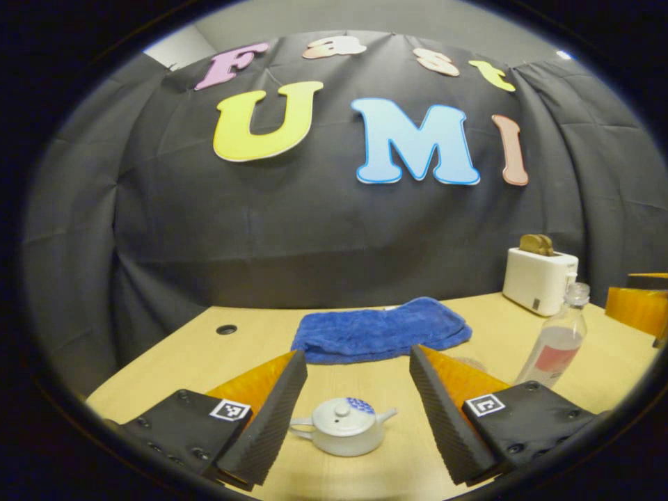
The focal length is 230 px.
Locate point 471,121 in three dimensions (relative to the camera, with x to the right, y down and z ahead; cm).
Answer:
(43.4, -48.9, 50.8)

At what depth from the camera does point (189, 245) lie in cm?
57.2

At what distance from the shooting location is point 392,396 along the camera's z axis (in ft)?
0.839

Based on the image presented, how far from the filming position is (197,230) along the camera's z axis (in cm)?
56.7

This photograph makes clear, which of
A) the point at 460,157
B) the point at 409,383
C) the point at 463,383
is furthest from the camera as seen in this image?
the point at 460,157

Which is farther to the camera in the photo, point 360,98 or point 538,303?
point 360,98

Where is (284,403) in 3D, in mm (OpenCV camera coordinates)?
(-27, 87, 85)

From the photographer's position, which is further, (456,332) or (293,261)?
(293,261)

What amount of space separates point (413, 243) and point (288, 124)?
20.70 inches

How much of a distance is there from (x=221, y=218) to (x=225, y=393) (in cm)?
58.6

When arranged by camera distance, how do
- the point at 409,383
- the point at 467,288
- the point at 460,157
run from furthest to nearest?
1. the point at 467,288
2. the point at 460,157
3. the point at 409,383

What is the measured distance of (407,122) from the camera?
1.749 feet

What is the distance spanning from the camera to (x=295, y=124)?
20.93 inches

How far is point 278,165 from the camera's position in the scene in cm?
56.0

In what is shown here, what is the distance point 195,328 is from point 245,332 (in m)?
0.164

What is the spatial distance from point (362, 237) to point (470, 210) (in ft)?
1.103

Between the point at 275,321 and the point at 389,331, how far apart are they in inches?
12.03

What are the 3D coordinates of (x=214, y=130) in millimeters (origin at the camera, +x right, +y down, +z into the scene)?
(-381, -423, 527)

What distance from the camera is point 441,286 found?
0.595 metres

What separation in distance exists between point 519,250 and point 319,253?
566 mm

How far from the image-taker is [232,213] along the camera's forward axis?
570 millimetres

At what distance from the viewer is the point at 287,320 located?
559mm

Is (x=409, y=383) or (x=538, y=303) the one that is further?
(x=538, y=303)
